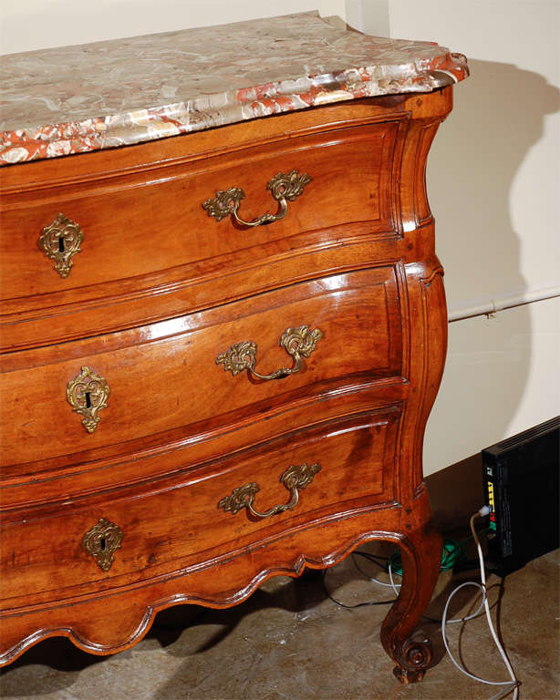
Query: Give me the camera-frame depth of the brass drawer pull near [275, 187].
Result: 170 centimetres
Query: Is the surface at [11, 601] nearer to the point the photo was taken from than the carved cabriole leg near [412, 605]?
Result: yes
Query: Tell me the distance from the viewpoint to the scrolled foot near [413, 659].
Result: 205 centimetres
